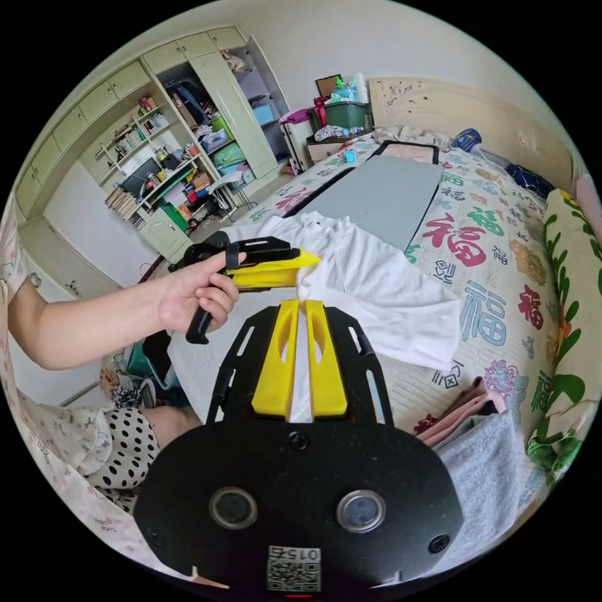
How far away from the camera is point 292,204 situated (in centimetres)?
106.8

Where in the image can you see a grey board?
(382, 194)

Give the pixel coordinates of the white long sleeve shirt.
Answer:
[376, 295]

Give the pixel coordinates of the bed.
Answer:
(495, 263)
